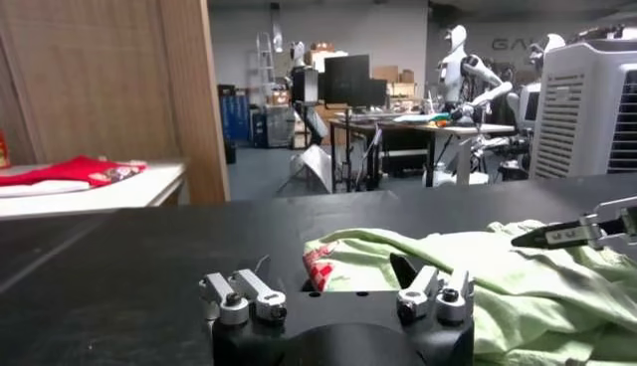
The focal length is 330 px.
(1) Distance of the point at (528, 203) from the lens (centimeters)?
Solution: 56.8 cm.
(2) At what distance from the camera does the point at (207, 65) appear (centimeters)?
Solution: 92.7 cm.
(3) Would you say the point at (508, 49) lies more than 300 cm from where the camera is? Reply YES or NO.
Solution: YES.
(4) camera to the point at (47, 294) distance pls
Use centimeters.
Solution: 33.6 cm.
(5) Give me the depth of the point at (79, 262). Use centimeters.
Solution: 40.5 cm.
